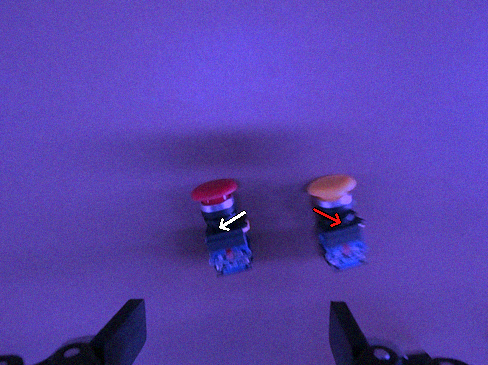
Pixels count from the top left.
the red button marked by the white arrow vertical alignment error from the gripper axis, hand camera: 21 millimetres up
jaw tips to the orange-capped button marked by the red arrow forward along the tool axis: 108 millimetres
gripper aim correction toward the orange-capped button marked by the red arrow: 78 millimetres to the right, 24 millimetres up
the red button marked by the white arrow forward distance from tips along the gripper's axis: 103 millimetres
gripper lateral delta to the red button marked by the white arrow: 22 millimetres to the left
